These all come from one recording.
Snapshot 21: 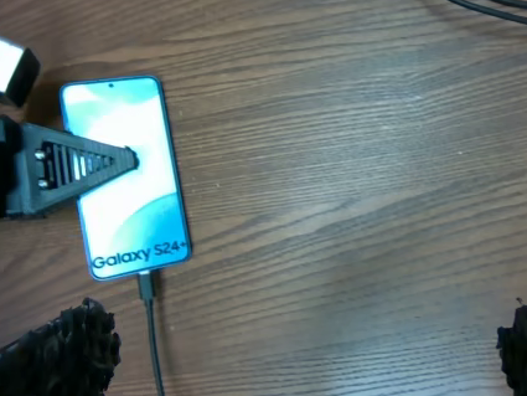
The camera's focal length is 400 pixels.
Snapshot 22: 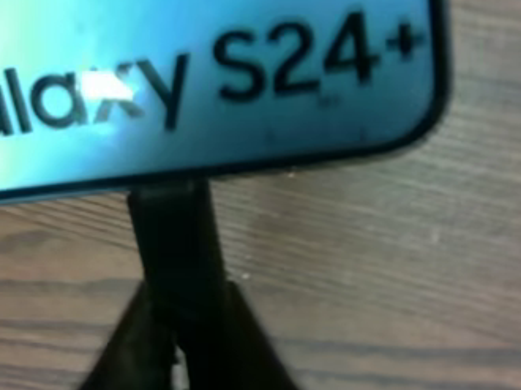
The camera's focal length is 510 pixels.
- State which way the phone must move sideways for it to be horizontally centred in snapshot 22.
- right
